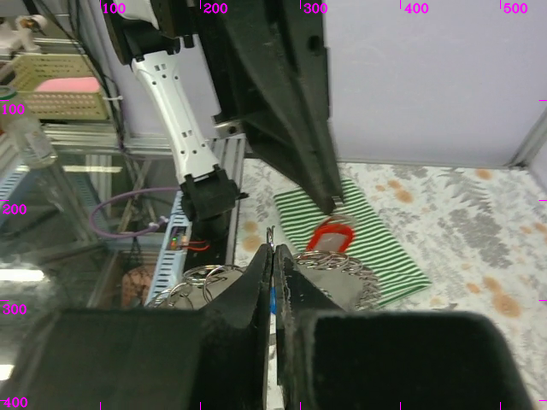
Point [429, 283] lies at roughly 57.4 cm from the camera.
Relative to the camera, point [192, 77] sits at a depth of 72.8 cm.
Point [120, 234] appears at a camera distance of 61.9 cm.
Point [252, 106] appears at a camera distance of 19.5 cm.
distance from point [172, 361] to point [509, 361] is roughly 3.2 cm
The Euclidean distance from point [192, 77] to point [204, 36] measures 60.6 cm.
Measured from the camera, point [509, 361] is 3.1 cm away.
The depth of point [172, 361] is 3.1 cm.
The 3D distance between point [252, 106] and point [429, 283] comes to 50.6 cm.
